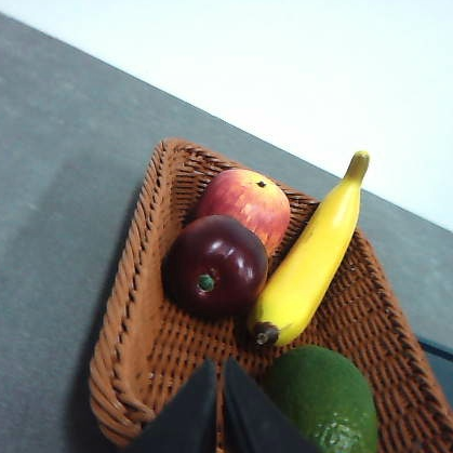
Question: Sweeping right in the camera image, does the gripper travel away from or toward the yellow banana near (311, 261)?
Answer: toward

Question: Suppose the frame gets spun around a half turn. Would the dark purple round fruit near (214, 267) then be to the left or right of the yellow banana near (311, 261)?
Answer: right

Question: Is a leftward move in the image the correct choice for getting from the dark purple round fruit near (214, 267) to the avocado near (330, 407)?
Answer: no

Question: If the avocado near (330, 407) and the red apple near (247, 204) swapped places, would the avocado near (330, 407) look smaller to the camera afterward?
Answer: yes

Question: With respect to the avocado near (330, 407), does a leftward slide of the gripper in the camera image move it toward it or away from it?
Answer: away from it

